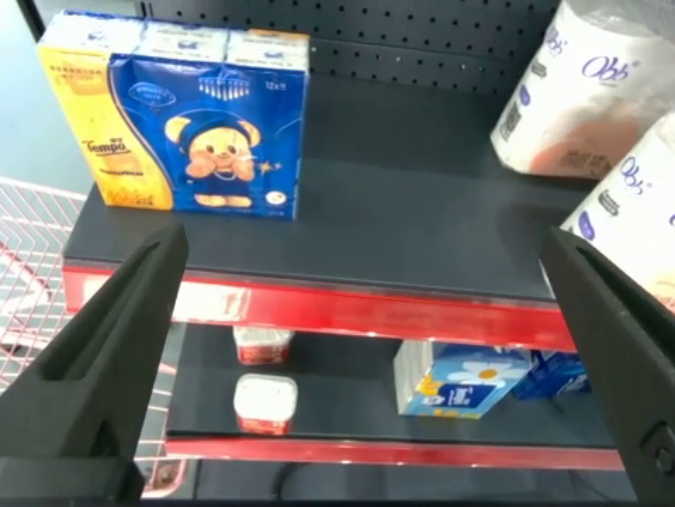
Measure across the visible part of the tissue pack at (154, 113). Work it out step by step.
Physical size: about 16.1 cm
Edges: (61, 105), (301, 128)
Size in the image = sqrt((301 - 61)^2 + (128 - 105)^2) = 241 px
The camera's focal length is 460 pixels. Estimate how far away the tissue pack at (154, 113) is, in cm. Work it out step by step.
Distance = focal length * physical size / size in the image = 460 * 16.1 / 241 = 30.7 cm
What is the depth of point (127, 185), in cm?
36.5
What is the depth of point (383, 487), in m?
1.046
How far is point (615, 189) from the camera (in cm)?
34.5
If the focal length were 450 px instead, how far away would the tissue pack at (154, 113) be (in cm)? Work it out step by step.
Distance = focal length * physical size / size in the image = 450 * 16.1 / 241 = 30.1 cm
